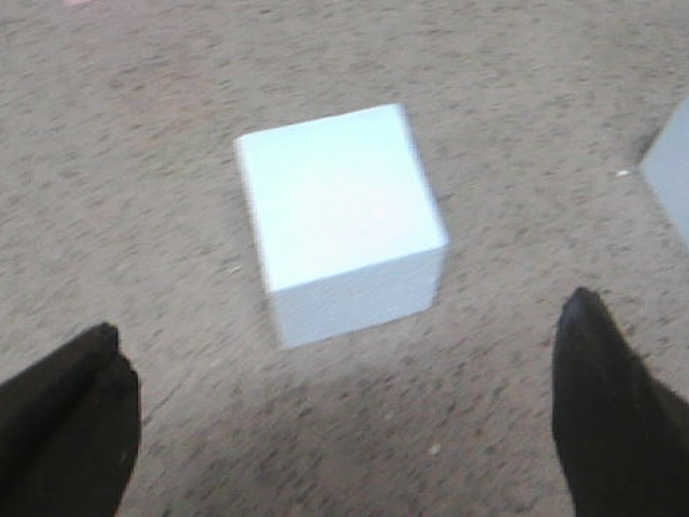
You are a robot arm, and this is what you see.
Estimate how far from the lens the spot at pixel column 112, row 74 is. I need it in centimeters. 33.5 cm
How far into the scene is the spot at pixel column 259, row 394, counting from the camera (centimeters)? 27.1 cm
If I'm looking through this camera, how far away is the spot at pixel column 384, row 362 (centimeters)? 27.6 cm
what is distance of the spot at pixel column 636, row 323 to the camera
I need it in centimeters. 28.1 cm
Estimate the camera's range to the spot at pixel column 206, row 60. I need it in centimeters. 33.9 cm
